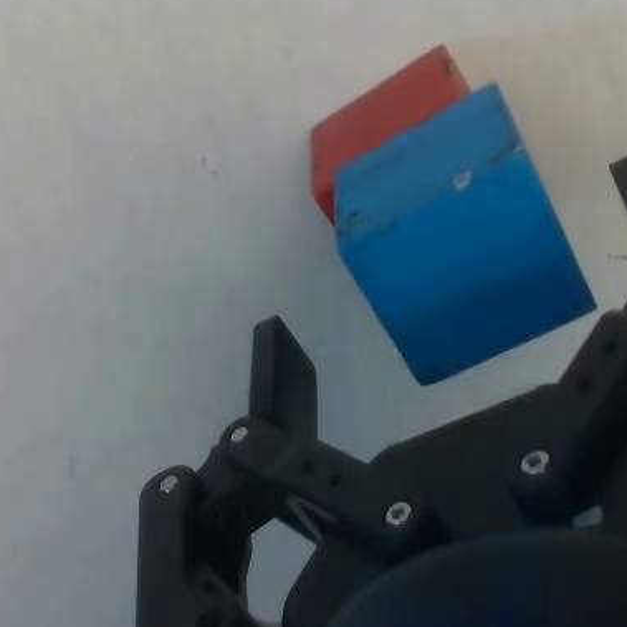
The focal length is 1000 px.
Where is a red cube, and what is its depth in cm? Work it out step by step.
Pixel: (386, 121)
Endpoints: (312, 186), (449, 54)
Span in the image = √((449 − 312)² + (186 − 54)²) = 190 px
Physical span ≈ 5.7 cm
Distance from the camera = focal length × physical span / span in the image = 1000 × 5.7 / 190 = 30.0 cm
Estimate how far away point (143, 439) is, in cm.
40.4
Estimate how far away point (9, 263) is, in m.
0.356
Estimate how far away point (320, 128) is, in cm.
32.0
